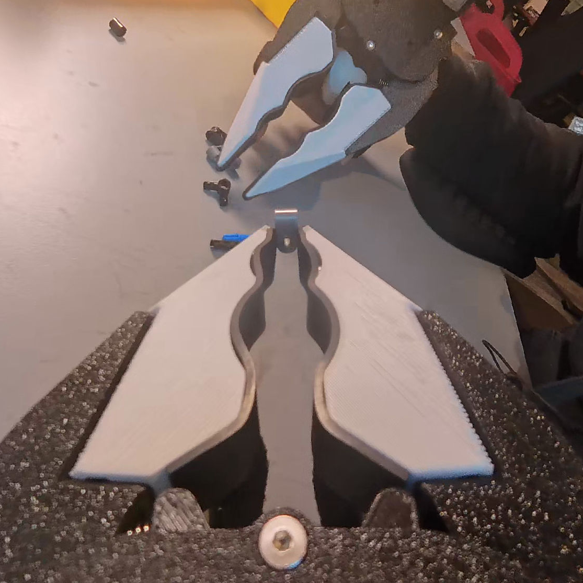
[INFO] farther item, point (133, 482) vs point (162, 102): point (162, 102)
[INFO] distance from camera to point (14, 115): 197 mm
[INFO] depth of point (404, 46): 242 mm
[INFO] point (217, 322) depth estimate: 94 mm
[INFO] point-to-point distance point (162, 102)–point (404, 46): 152 mm
